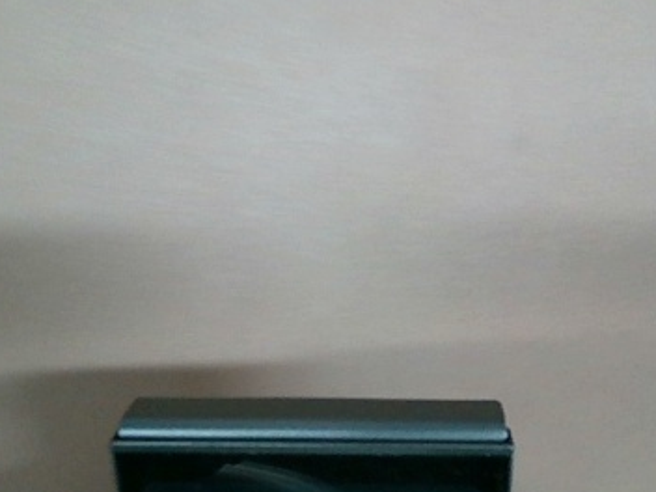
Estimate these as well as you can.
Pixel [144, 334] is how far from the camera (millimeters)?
206 millimeters

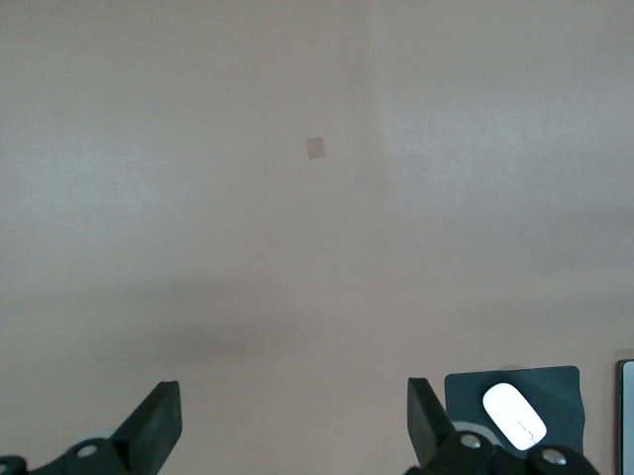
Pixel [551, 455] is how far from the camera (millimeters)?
95 millimeters

